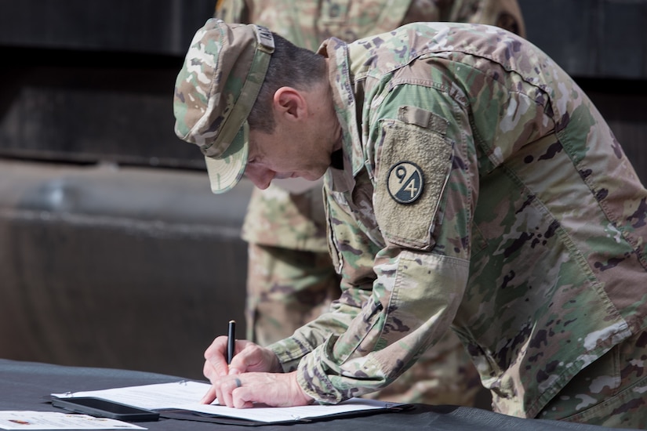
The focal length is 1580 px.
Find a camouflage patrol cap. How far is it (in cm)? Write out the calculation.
Pixel: (220, 95)
Edges: (211, 189), (230, 24)
Apparent span = √((230 - 211)² + (189 - 24)²) = 166 px
Real span ≈ 22.0 cm
Distance from the camera = focal length · real span / apparent span = 1580 · 22.0 / 166 = 209.4 cm
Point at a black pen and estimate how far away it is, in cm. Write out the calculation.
Pixel: (230, 341)
Edges: (229, 363), (232, 320)
Apparent span = √((232 - 229)² + (363 - 320)²) = 43 px
Real span ≈ 6.1 cm
Distance from the camera = focal length · real span / apparent span = 1580 · 6.1 / 43 = 224.1 cm
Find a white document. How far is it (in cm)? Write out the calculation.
Pixel: (198, 391)
Edges: (54, 393), (395, 405)
Apparent span = √((395 - 54)² + (405 - 393)²) = 341 px
Real span ≈ 46.2 cm
Distance from the camera = focal length · real span / apparent span = 1580 · 46.2 / 341 = 214.1 cm
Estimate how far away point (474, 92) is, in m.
2.049
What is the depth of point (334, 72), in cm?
213.6
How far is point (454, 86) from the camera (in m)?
2.037
